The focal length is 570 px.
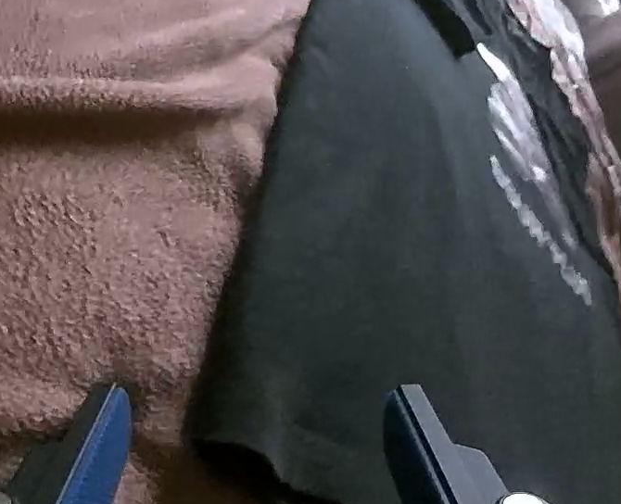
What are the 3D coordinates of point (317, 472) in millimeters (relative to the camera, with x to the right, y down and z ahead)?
(3, 58, 141)

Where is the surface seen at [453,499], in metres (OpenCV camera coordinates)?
(0.023, 0.038, 0.080)

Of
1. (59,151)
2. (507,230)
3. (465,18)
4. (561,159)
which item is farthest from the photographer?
(561,159)

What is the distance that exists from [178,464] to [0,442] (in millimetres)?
43

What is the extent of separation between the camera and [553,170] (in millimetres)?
596

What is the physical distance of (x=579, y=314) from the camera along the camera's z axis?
45.5 cm

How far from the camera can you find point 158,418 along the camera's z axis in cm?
12.3

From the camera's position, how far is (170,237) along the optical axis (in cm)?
14.4

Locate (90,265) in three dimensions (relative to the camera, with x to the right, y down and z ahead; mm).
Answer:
(-49, 3, 122)

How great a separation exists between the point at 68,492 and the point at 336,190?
0.500 feet

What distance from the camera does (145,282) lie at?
134 mm

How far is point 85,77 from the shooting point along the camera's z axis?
137mm

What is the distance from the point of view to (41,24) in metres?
0.129

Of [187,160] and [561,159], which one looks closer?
[187,160]

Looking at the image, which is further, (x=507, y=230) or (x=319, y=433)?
(x=507, y=230)

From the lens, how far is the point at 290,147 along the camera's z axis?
0.194 meters

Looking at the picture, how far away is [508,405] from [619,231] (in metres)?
0.713

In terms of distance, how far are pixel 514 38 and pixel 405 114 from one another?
1.652ft

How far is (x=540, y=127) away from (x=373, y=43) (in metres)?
0.423

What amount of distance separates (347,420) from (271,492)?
0.034 metres

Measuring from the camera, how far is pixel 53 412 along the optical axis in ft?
0.337

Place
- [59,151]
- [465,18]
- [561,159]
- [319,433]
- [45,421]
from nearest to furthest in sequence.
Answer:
1. [45,421]
2. [59,151]
3. [319,433]
4. [465,18]
5. [561,159]

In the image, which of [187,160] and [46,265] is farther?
[187,160]
